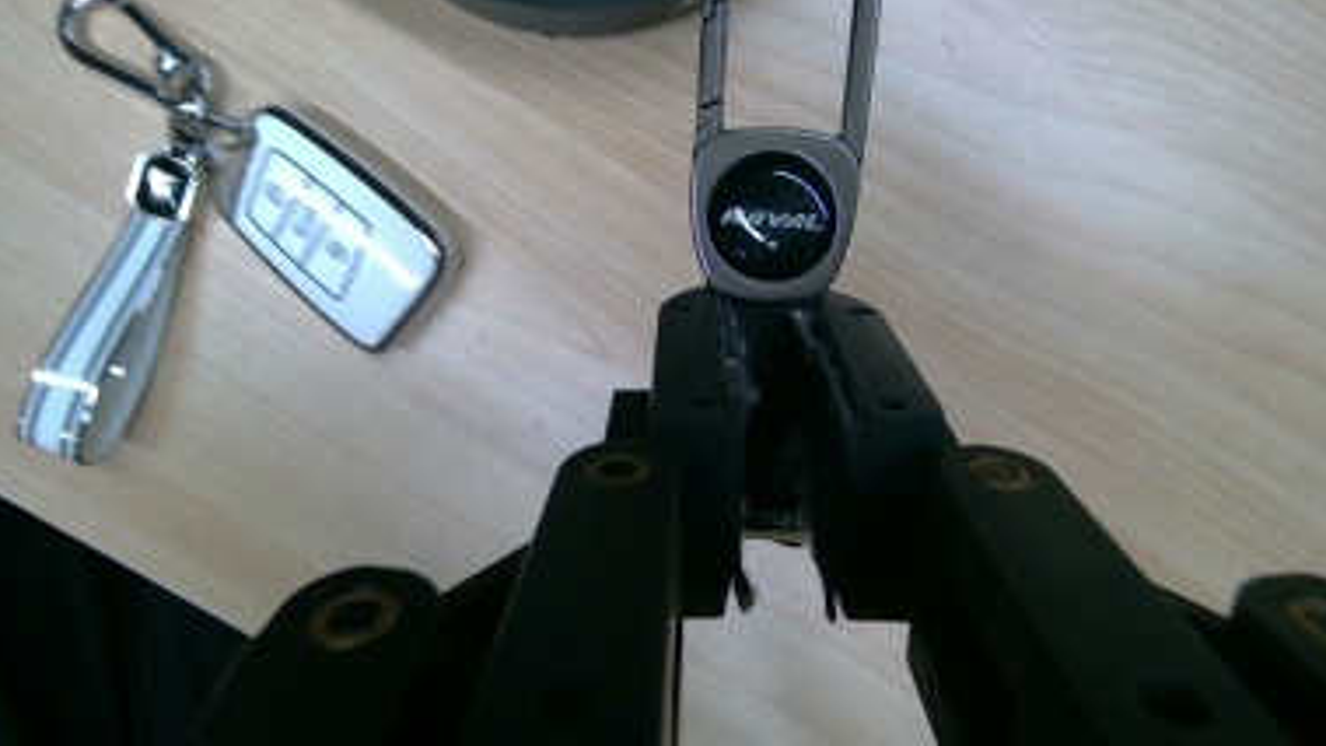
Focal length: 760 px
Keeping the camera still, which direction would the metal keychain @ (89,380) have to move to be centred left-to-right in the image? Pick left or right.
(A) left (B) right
(B) right
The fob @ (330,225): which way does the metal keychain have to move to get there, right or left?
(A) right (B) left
(A) right
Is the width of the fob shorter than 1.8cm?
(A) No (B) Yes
(A) No
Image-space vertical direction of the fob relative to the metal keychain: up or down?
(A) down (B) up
(B) up
